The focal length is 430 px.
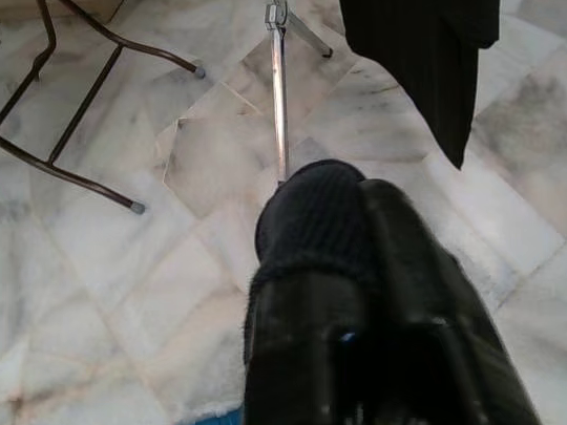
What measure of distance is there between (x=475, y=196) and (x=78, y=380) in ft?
2.907

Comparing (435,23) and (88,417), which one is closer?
(435,23)

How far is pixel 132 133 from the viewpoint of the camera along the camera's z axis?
1.169 m

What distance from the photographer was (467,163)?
90.6cm

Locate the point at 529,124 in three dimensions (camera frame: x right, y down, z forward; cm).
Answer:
(54.2, -19.5, 92.1)

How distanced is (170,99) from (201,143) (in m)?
0.216

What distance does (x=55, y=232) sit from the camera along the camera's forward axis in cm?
106.2

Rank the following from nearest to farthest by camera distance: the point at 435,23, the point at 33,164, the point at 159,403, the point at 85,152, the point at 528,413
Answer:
the point at 528,413, the point at 435,23, the point at 159,403, the point at 33,164, the point at 85,152

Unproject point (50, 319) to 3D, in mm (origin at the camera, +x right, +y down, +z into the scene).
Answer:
(-513, 235, 952)

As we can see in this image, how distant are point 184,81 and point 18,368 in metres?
0.826

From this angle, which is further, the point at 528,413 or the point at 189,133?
the point at 189,133

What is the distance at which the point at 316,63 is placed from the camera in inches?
45.63

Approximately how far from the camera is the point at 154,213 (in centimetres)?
101.8

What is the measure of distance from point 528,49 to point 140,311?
1.099 meters

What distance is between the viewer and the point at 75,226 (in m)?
1.055

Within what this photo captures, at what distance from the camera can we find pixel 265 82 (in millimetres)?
1156

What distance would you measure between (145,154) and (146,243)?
267mm

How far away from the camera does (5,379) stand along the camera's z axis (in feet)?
3.000

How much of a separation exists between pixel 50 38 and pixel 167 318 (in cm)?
86.2

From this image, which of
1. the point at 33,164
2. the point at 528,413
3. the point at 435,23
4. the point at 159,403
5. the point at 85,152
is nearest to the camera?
the point at 528,413

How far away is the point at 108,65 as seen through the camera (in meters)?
1.114

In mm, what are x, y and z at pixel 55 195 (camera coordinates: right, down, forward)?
(-602, -45, 1124)

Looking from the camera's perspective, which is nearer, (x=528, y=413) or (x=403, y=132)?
(x=528, y=413)
